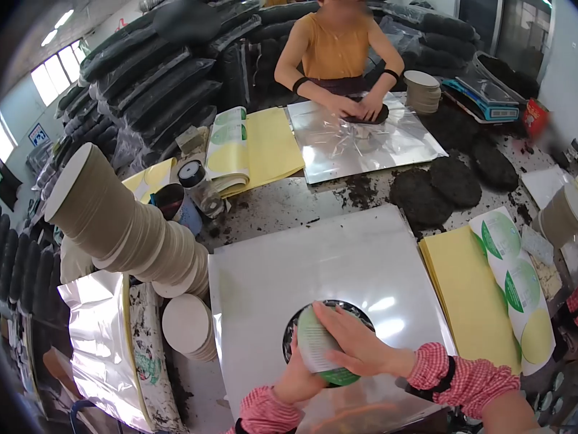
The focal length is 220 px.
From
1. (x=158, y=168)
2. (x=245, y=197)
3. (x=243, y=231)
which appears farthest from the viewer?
(x=158, y=168)

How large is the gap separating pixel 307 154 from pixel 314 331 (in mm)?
521

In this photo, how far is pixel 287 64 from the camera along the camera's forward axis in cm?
70.9

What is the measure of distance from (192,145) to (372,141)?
2.206 ft

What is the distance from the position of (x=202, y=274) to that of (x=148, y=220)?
0.213m

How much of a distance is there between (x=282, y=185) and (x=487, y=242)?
62.7 cm

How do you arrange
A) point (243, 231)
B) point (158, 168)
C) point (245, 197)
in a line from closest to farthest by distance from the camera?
point (243, 231) < point (245, 197) < point (158, 168)

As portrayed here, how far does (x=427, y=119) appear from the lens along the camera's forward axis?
70.0 centimetres

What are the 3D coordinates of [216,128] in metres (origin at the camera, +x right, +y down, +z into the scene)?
(-0.303, -0.365, 0.836)

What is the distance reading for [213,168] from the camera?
0.711 metres

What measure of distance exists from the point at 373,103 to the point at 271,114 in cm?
45.2

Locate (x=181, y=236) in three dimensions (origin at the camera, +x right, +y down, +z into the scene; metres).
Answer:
(-0.246, 0.042, 0.465)

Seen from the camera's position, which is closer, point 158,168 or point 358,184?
point 358,184

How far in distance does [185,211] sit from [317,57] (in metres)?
0.771

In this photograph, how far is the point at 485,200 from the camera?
505 millimetres

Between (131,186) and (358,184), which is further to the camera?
(131,186)

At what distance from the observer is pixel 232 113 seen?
2.981 ft

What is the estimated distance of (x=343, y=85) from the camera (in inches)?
38.00

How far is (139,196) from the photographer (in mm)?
737

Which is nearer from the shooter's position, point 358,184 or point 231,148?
point 358,184

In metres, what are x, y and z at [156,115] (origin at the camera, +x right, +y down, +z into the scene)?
(-0.976, -0.731, 1.290)

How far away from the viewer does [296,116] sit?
0.811 m

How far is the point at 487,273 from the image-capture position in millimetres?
404
